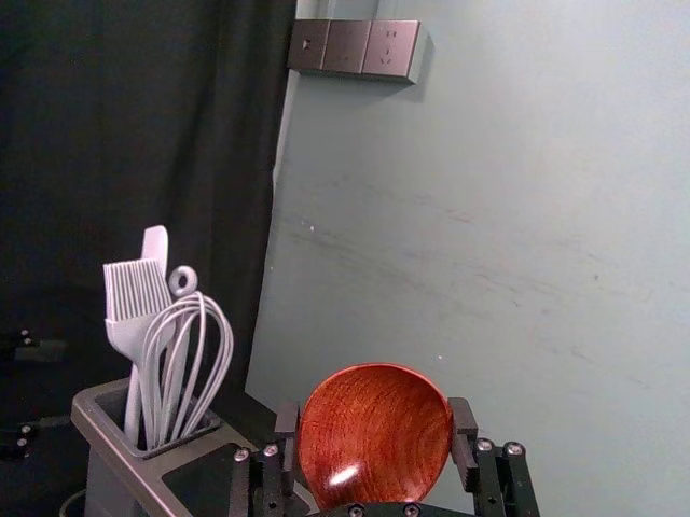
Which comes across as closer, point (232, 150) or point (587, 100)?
point (587, 100)

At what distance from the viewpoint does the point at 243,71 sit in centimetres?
79.3

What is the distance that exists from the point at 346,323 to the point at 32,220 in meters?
0.56

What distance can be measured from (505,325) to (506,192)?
0.21m

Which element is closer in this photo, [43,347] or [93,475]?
[93,475]

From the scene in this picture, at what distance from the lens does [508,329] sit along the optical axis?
655 mm

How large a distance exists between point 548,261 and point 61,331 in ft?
2.37

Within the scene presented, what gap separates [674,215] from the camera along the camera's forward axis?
531 millimetres

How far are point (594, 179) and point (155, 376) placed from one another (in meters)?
0.59

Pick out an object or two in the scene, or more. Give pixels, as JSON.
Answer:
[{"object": "spoon bowl", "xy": [372, 432]}]

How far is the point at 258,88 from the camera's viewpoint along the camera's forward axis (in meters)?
0.81

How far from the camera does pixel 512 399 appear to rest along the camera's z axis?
2.162 feet

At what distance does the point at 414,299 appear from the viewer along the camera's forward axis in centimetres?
73.8

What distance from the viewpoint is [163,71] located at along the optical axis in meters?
0.72

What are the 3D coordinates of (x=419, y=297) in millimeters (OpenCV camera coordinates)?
(130, 66, 733)

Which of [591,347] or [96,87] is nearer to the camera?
[591,347]

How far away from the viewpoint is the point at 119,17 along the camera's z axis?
2.156 ft

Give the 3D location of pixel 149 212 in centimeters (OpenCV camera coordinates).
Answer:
(-36.5, -8.8, 79.1)
